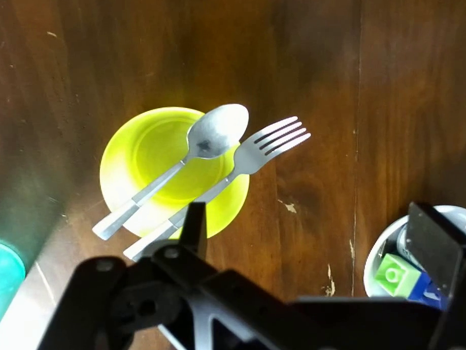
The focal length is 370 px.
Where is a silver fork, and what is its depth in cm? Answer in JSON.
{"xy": [279, 136], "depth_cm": 29.2}
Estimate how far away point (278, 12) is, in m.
0.312
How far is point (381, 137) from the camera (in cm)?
36.2
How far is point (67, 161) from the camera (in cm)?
33.9
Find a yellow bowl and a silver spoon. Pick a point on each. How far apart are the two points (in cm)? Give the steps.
Yellow bowl: at (146, 146), depth ~ 33.9 cm
Silver spoon: at (216, 131), depth ~ 27.5 cm
Difference in the image plane ~ 6.8 cm
Depth difference = 33.9 - 27.5 = 6.4 cm
Distance = sqrt(difference in the image plane**2 + depth difference**2) = sqrt(6.8**2 + 6.4**2) = 9.3 cm
